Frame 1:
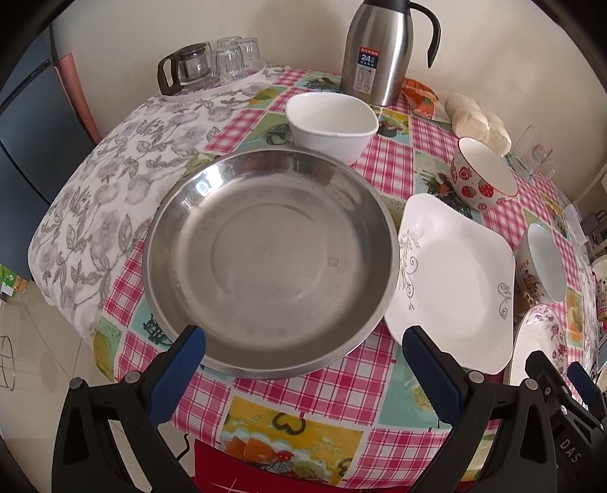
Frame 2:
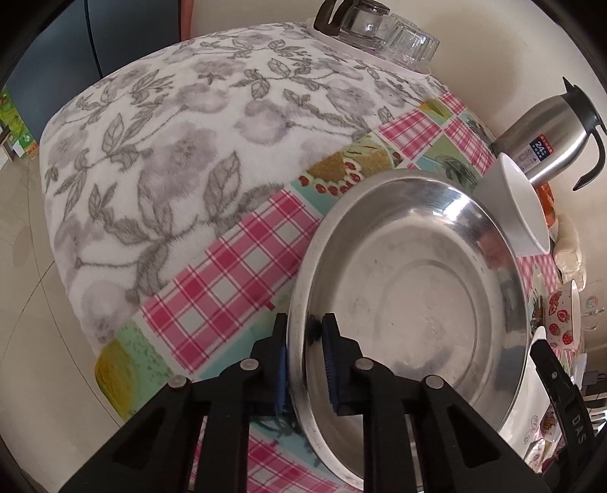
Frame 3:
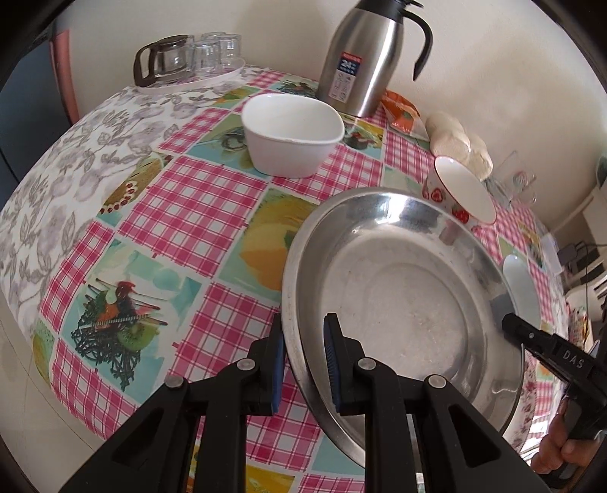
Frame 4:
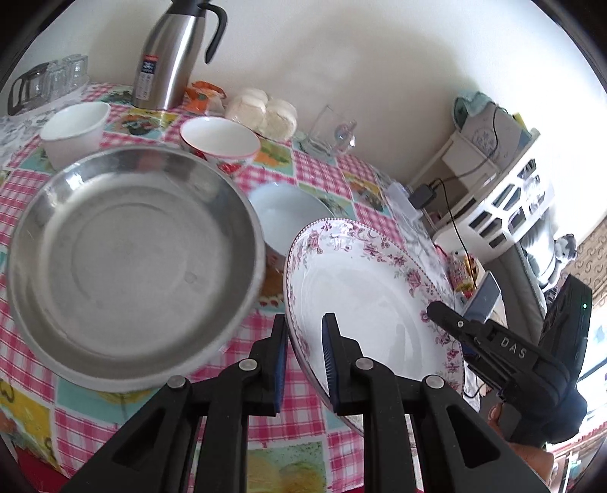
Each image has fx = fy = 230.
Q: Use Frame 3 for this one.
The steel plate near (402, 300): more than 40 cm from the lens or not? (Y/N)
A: N
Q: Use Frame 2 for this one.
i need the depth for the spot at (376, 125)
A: about 20.4 cm
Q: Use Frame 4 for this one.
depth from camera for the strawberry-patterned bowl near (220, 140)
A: about 30.3 cm
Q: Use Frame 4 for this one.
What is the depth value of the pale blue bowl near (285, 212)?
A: about 27.8 cm
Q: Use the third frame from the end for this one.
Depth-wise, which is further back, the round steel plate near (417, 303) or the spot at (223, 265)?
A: the round steel plate near (417, 303)
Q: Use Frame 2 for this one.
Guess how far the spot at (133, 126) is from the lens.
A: about 14.3 cm
